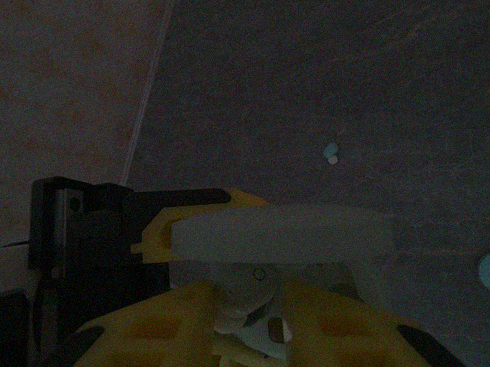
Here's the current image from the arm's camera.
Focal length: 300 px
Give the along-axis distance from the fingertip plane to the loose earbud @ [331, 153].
28.6 cm

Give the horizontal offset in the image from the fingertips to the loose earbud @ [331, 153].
right: 10.5 cm

